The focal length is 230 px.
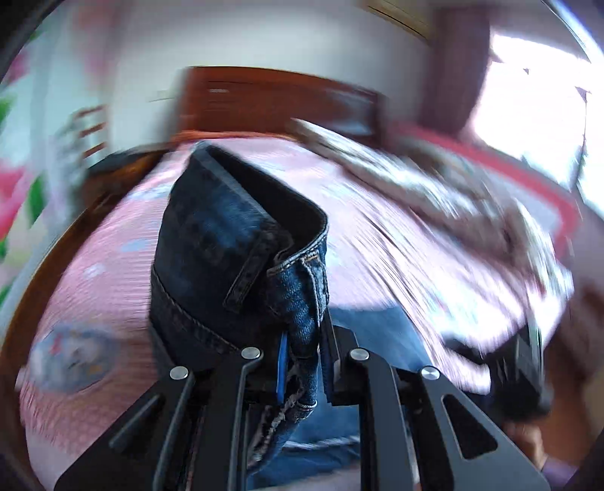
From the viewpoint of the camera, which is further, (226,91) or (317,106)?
(317,106)

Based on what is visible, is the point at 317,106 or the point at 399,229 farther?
the point at 317,106

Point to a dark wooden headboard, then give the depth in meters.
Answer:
(272,101), 1.562 meters

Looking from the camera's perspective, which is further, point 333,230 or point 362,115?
point 362,115

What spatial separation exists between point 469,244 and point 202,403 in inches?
31.99

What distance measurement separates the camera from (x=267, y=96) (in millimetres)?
1530

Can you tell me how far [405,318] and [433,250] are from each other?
31.4 cm

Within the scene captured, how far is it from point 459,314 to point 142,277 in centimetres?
57.0

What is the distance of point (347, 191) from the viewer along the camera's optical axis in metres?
0.842

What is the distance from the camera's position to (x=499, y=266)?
0.529 m

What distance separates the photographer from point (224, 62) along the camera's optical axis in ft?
4.255

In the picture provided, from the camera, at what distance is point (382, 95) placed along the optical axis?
1791 millimetres

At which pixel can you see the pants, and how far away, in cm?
[226, 241], 11.4 cm

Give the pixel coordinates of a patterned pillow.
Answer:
(415, 170)

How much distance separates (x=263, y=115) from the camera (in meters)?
1.591

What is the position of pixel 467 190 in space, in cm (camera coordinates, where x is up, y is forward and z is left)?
(38.5, 108.9, -98.5)

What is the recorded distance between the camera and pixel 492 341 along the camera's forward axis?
305 mm

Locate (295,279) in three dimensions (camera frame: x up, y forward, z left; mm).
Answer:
(-10, 93, 3)

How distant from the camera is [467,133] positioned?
4.716 feet

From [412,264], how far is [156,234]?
22.24 inches
